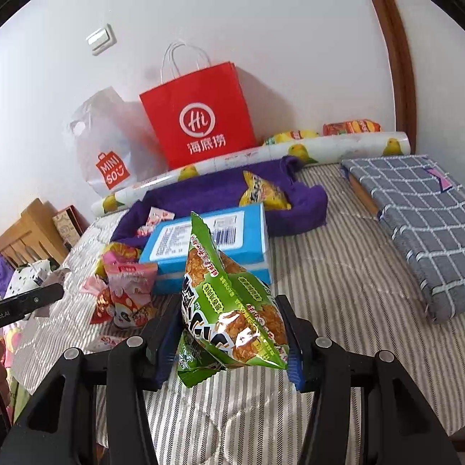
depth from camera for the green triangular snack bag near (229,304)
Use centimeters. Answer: 7.9 cm.
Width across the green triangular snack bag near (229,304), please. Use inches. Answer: 1.4 in.
